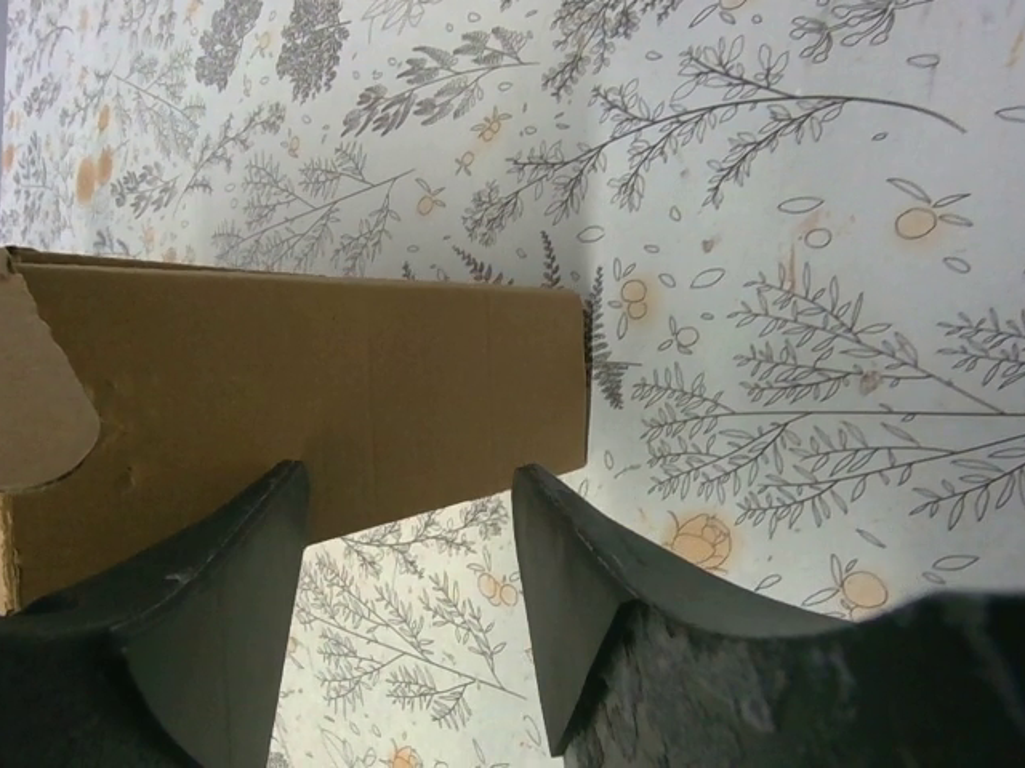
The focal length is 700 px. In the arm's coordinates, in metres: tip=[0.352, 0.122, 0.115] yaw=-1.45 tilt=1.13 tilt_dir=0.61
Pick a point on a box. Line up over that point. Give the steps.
Box: pixel (39, 400)
Spot straight below the gripper: (646, 457)
Gap right in the image ≈ -0.011 m
Gap up in the image ≈ 0.015 m
Image right, in the arm's axes = (cos(yaw), sin(yaw)) = (cos(-1.45), sin(-1.45)) = (0.121, -0.993)
Image up, in the arm's axes = (-sin(yaw), cos(yaw)) = (0.993, 0.121)
Move = gap right * image right + gap up * image up = -0.011 * (0.121, -0.993) + 0.015 * (0.993, 0.121) = (0.014, 0.013) m
Goal = tip + move = (0.352, 0.122) + (0.014, 0.013) = (0.366, 0.135) m
Distance to move = sqrt(0.014^2 + 0.013^2) = 0.019 m
Lined up already (within 0.02 m)? 0.019 < 0.02, so yes
